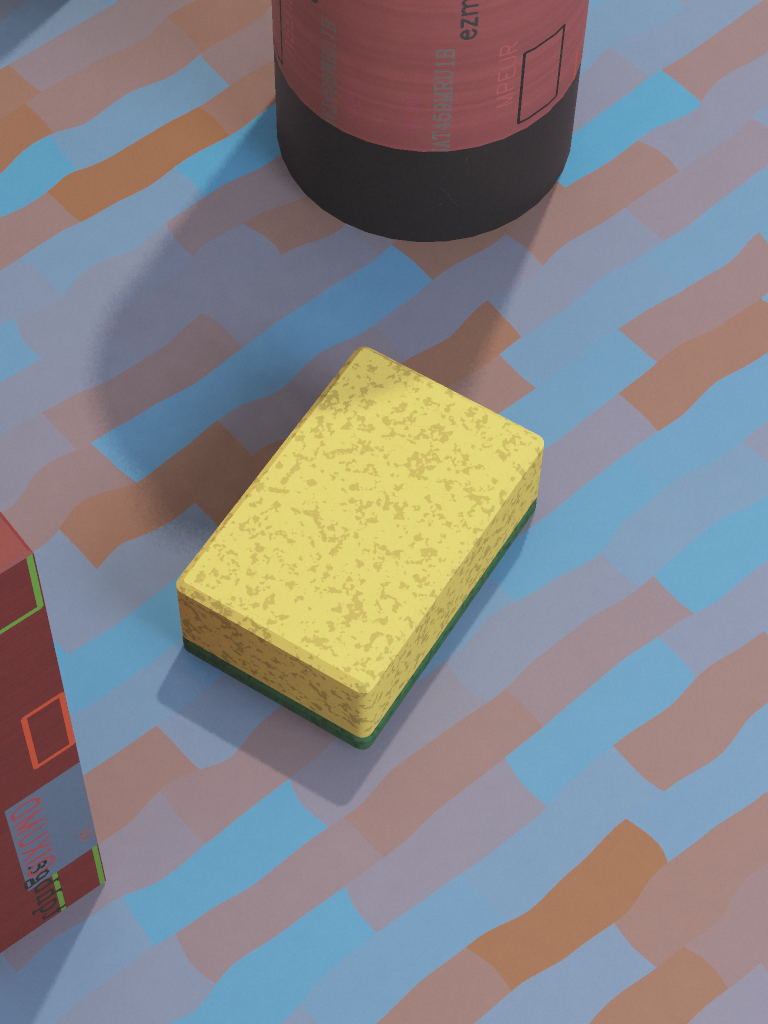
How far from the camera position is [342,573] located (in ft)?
1.927

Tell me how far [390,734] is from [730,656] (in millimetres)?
91

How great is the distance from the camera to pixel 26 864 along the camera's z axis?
0.543 metres

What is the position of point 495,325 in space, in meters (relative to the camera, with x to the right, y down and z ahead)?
(0.031, -0.052, 0.670)

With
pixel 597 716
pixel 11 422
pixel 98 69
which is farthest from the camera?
pixel 98 69

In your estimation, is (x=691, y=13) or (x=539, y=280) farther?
(x=691, y=13)

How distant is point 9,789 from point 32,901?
0.060 m

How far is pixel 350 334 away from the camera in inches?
26.27

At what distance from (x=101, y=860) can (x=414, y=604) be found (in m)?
0.097

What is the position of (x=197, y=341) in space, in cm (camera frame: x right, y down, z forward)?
(-5.2, -4.8, 66.5)

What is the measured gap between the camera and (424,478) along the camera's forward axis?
0.602m

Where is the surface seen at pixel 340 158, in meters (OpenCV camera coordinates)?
(-0.012, -0.099, 0.664)

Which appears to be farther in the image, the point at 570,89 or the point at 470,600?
the point at 570,89

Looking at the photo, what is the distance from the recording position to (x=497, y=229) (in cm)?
68.7

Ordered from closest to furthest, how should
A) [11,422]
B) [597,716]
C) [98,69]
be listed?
[597,716], [11,422], [98,69]

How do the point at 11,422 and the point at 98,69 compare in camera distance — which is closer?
the point at 11,422

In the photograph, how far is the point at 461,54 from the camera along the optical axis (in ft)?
2.028

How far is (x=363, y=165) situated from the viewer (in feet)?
2.170

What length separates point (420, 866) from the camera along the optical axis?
584mm

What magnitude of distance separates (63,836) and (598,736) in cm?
14.1

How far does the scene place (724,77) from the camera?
0.719 meters

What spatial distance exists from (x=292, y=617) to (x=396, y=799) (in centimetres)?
5.4

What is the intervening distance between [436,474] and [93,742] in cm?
11.0
